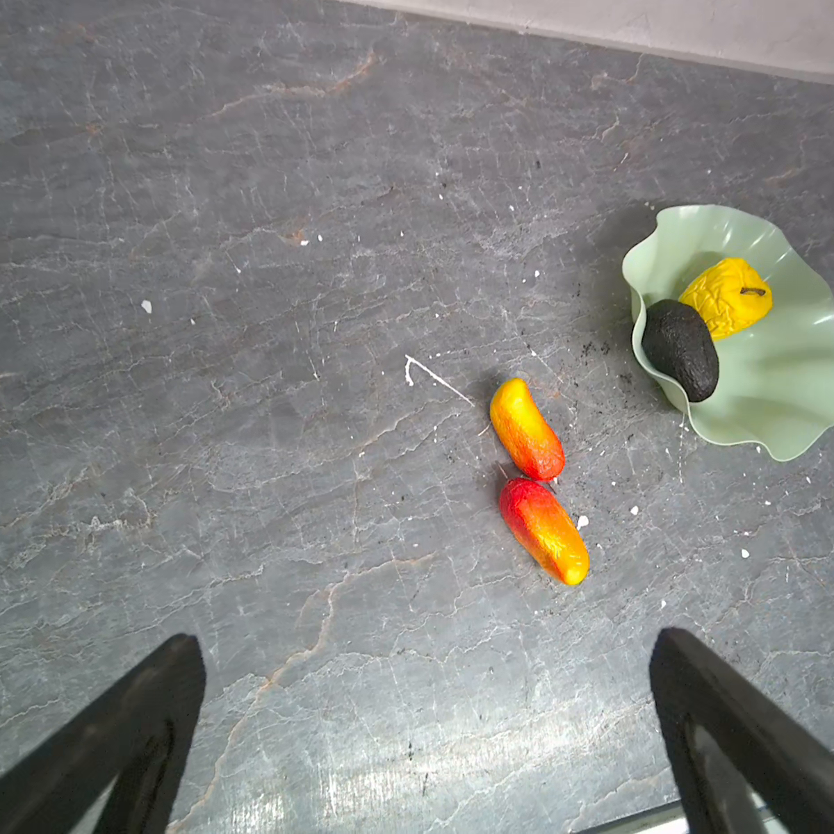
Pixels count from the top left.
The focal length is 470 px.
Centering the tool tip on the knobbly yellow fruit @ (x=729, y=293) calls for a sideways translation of 10.4 in to the right.
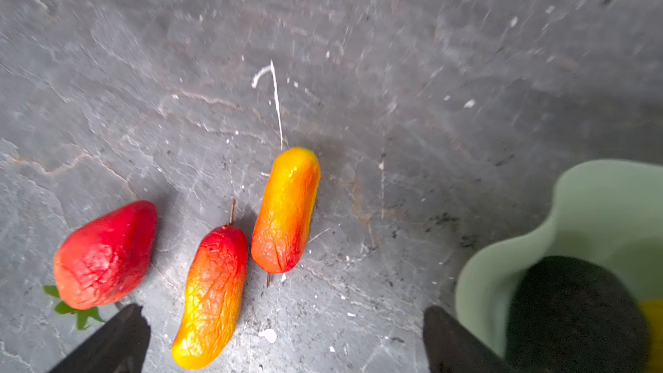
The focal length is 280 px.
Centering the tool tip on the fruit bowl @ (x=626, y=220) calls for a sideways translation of 6.9 in to the right.
